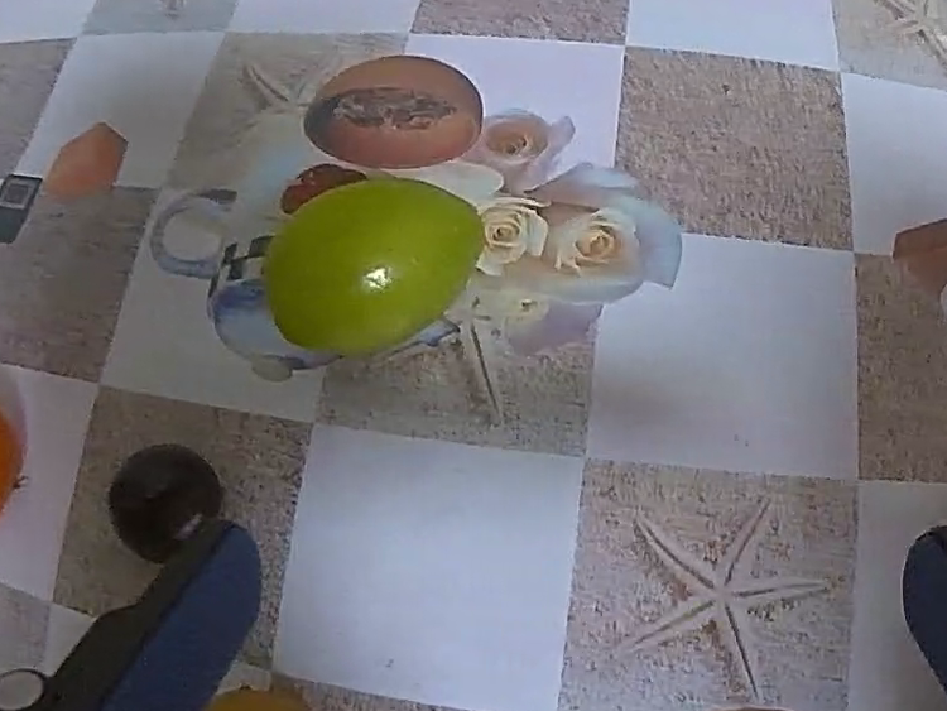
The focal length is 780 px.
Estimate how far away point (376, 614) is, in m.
0.159
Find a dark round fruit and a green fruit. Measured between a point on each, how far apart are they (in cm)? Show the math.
Dark round fruit: at (166, 494), depth: about 14.9 cm
Green fruit: at (369, 260), depth: about 16.0 cm
Difference across the image: about 6.8 cm
Depth difference = 16.0 - 14.9 = 1.1 cm
Straight-line distance = sqrt(difference across the image^2 + depth difference^2) = sqrt(6.8^2 + 1.1^2) = 6.9 cm
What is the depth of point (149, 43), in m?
0.226
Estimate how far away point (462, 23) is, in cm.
22.6
